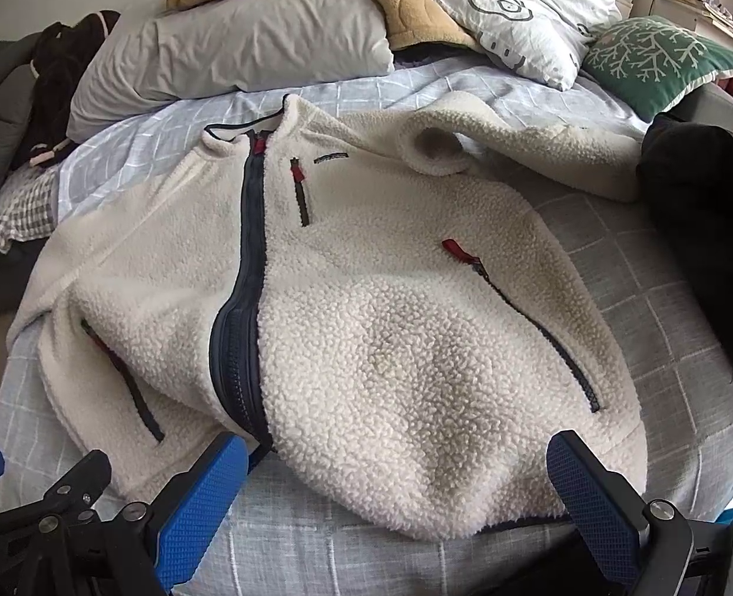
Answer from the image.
3D distance between the grey checked bed seen at 314,559 and the cream fleece jacket seen at 396,341: 15 cm.
the spot at pixel 517,523 to the spot at pixel 205,262 dist: 35 cm.
the grey checked bed seen at 314,559 depth value: 18 cm.
closer: the cream fleece jacket seen at 396,341 or the spot at pixel 205,262: The cream fleece jacket seen at 396,341.
